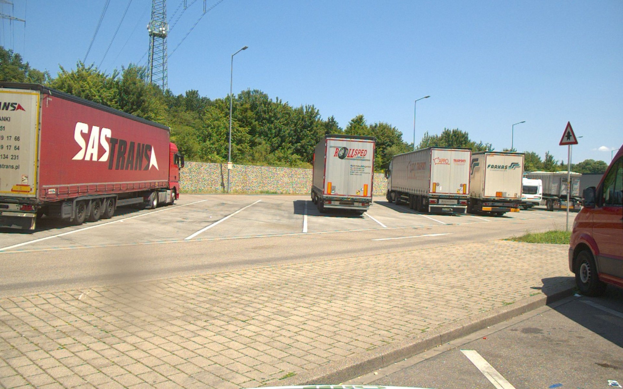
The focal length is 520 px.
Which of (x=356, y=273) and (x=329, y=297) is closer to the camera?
(x=329, y=297)

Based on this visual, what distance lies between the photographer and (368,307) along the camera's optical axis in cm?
643

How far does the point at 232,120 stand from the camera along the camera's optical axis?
52340 mm

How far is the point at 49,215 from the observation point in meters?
16.3

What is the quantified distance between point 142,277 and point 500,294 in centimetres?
562

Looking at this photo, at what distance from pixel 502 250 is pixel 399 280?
5.55 m

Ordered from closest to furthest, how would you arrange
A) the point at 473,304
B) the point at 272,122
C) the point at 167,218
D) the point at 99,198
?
the point at 473,304
the point at 99,198
the point at 167,218
the point at 272,122

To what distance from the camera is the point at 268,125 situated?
56908 mm

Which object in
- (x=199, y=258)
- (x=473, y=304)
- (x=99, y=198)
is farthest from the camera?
(x=99, y=198)

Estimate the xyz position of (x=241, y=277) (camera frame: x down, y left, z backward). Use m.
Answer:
(1.25, 1.14, -7.95)

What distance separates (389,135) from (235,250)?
6102 centimetres

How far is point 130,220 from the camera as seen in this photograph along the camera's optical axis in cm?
1976

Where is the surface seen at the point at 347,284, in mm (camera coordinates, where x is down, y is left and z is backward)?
(1333, -463, -7878)

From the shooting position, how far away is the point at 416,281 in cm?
824

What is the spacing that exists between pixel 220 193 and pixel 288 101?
16079 millimetres

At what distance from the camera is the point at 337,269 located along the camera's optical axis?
920 cm

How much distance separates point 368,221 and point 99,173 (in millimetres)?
11834

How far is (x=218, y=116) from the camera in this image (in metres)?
52.3

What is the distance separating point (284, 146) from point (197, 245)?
1736 inches

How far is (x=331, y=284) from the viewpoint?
7712 mm

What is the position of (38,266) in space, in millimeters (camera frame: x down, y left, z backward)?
(1330, 5171, -9745)

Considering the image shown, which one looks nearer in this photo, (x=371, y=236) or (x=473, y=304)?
(x=473, y=304)

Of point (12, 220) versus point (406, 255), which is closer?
point (406, 255)
